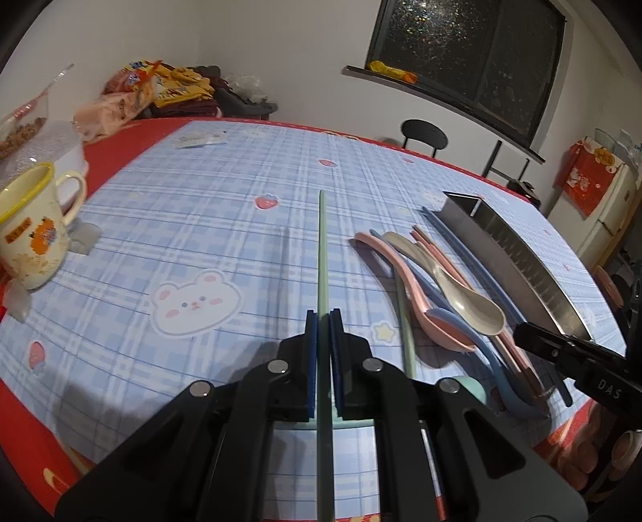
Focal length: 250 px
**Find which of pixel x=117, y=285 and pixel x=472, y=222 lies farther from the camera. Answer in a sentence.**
Pixel x=472, y=222 lies farther out.

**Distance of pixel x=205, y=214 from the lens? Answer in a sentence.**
It's 22.2 cm away.

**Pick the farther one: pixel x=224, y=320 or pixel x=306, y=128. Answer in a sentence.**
Pixel x=306, y=128 is further away.

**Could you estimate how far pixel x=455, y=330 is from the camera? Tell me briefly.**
Depth: 16.1 cm.

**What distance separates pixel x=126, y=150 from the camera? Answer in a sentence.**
Pixel x=126, y=150 sits about 30.7 cm away.

